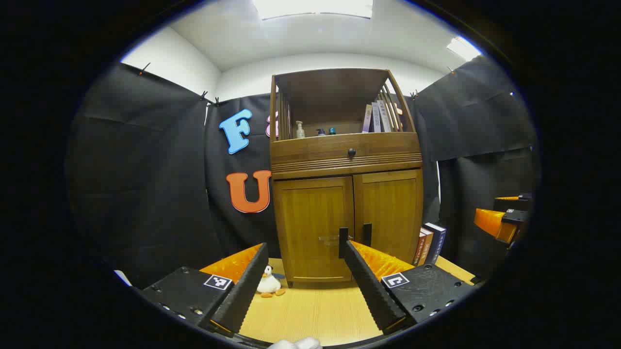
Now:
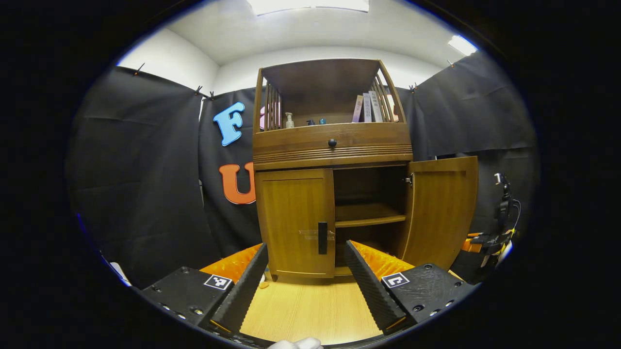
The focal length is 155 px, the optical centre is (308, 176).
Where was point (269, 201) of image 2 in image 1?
[289, 209]
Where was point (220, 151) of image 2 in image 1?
[226, 159]
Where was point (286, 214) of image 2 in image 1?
[306, 221]
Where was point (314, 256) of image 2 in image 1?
[333, 261]
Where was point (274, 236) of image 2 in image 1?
[293, 244]
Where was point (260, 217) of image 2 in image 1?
[278, 226]
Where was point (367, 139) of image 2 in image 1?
[382, 148]
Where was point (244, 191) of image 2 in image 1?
[252, 200]
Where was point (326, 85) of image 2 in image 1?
[336, 94]
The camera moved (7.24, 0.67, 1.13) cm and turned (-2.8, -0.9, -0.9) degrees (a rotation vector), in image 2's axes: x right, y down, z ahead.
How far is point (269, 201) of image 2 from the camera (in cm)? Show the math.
Same point in image 1: (289, 209)
Lens distortion: too large to triangulate
Depth ≈ 51.4 cm
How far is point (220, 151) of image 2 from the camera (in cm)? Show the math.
Same point in image 1: (226, 159)
Lens distortion: too large to triangulate
Depth ≈ 91.0 cm
